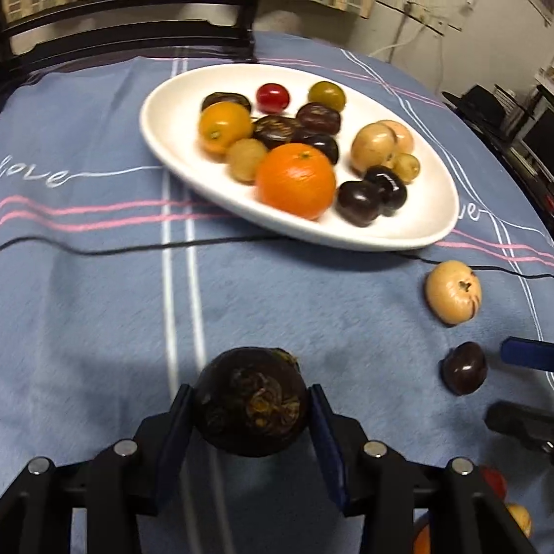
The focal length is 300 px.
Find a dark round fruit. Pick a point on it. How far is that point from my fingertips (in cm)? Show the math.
Where the fingertips would meet: pixel (248, 392), depth ≈ 13.1 cm
Dark round fruit: pixel (251, 401), depth ≈ 10.4 cm
Forward = object depth - fingertip depth = 10.4 - 13.1 = -2.7 cm
Right of the fingertips ≈ 0.1 cm
Down from the fingertips ≈ -0.4 cm
Distance = √(forward² + right² + down²) = √((-2.7)² + 0.1² + (-0.4)²) = 2.7 cm
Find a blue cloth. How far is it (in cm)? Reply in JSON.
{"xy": [52, 306], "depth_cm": 12.7}
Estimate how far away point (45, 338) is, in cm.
12.0
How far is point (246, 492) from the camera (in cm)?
11.2
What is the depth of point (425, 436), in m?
0.135
